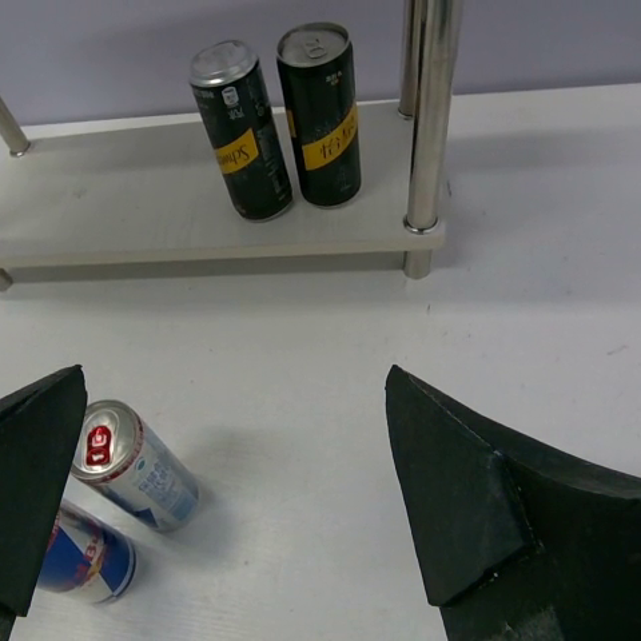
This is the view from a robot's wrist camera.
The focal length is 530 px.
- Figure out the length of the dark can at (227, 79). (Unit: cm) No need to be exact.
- 15 centimeters.
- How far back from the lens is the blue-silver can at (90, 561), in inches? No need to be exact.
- 13 inches.
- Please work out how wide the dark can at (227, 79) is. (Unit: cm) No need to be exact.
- 5 centimeters.
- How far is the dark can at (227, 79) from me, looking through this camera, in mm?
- 378 millimeters.
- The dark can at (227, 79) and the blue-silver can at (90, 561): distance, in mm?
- 342 millimeters.
